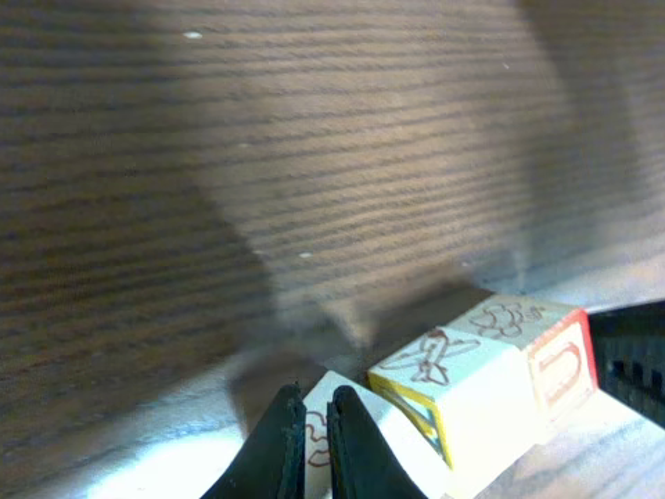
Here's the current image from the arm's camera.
Question: Say the depth of the spot at (269, 316).
[A] 18.8 centimeters
[B] 11.4 centimeters
Answer: B

Question: Is the spot at (111, 78) or the spot at (626, 35) the nearer one?
[A] the spot at (111, 78)
[B] the spot at (626, 35)
Answer: A

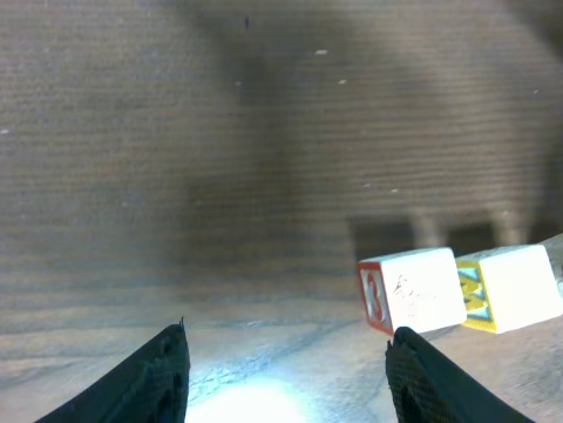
Question: Say the depth of the spot at (80, 330).
[A] 15.5 centimeters
[B] 3.6 centimeters
[C] 7.5 centimeters
Answer: A

Question: Is the spot at (106, 82) or the spot at (551, 85) the nearer one?
[A] the spot at (551, 85)
[B] the spot at (106, 82)
Answer: B

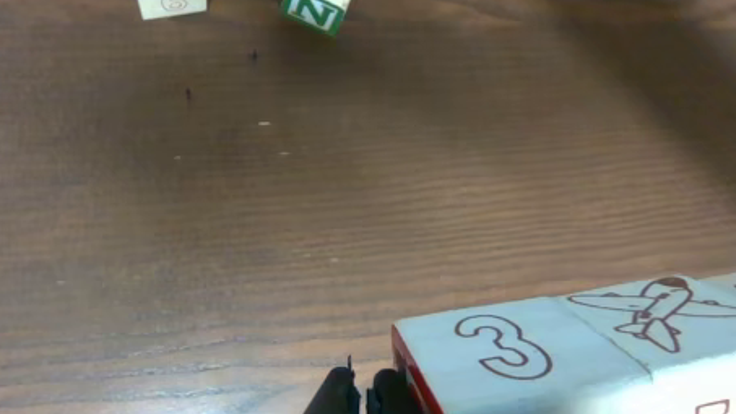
Question: Say the depth of the spot at (445, 57).
[A] 44.1 centimeters
[B] 29.7 centimeters
[C] 20.0 centimeters
Answer: B

Question: Is the spot at (311, 7) or the spot at (455, 38) the nearer one?
[A] the spot at (455, 38)
[B] the spot at (311, 7)
Answer: B

